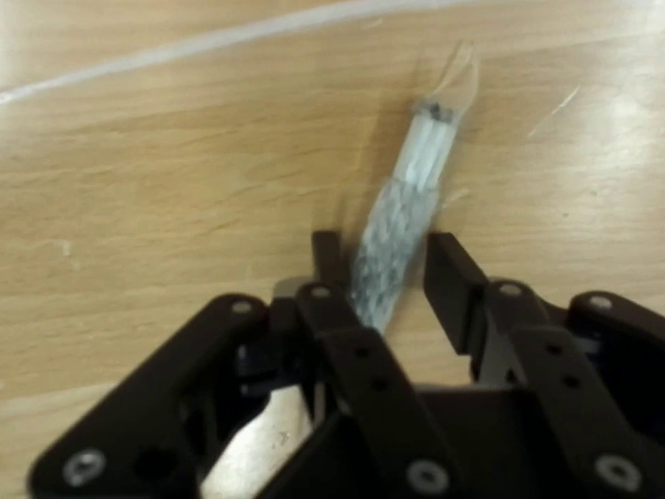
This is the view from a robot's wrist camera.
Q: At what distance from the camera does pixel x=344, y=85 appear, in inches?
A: 6.0
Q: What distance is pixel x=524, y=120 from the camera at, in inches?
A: 6.2
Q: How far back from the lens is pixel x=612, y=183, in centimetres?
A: 16.2
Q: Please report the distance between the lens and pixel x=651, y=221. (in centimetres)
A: 16.6
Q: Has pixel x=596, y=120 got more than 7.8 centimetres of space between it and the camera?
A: Yep
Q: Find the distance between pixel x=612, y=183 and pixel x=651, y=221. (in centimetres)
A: 1.9
